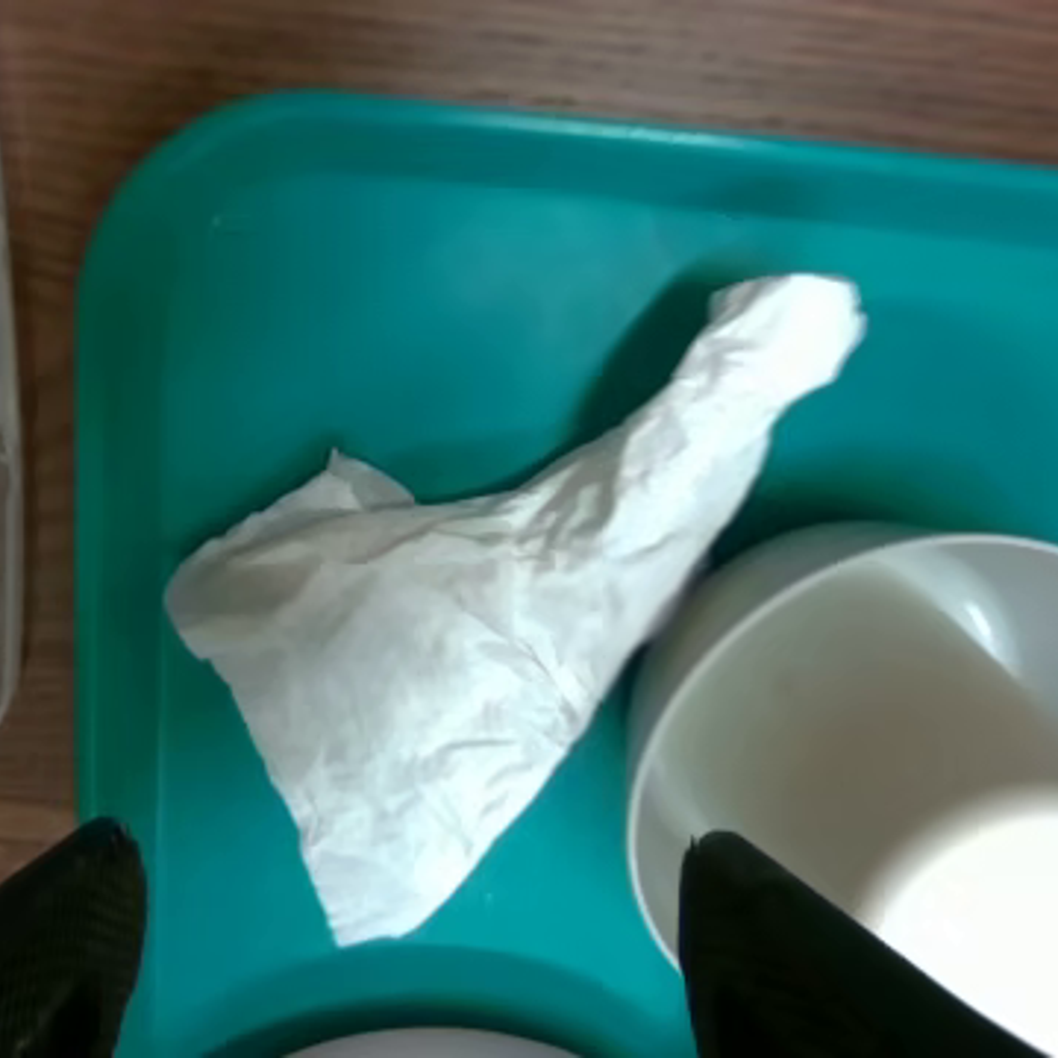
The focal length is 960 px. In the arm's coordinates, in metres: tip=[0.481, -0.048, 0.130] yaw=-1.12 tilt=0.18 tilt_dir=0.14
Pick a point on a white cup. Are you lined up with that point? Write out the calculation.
White cup: at (921, 709)
Spot straight below the gripper: (384, 530)
Gap right in the image ≈ 0.095 m
Gap up in the image ≈ -0.018 m
Image right, in the arm's axes = (cos(yaw), sin(yaw)) = (cos(-1.12), sin(-1.12)) = (0.436, -0.900)
Image up, in the arm's axes = (-sin(yaw), cos(yaw)) = (0.900, 0.436)
Move = gap right × image right + gap up × image up = 0.095 × (0.436, -0.900) + (-0.018) × (0.900, 0.436) = (0.025, -0.093) m
Goal = tip + move = (0.481, -0.048) + (0.025, -0.093) = (0.506, -0.141) m
Length of the move = √(0.025² + (-0.093)²) = 0.096 m
Lined up (within 0.02 m)? 0.096 ≥ 0.02, so no
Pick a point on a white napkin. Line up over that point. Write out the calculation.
White napkin: at (418, 633)
Spot straight below the gripper: (384, 530)
Gap right in the image ≈ 0.007 m
Gap up in the image ≈ -0.021 m
Image right, in the arm's axes = (cos(yaw), sin(yaw)) = (cos(-1.12), sin(-1.12)) = (0.436, -0.900)
Image up, in the arm's axes = (-sin(yaw), cos(yaw)) = (0.900, 0.436)
Move = gap right × image right + gap up × image up = 0.007 × (0.436, -0.900) + (-0.021) × (0.900, 0.436) = (-0.016, -0.015) m
Goal = tip + move = (0.481, -0.048) + (-0.016, -0.015) = (0.465, -0.063) m
Length of the move = √((-0.016)² + (-0.015)²) = 0.022 m
Already lined up (within 0.02 m)? 0.022 ≥ 0.02, so no
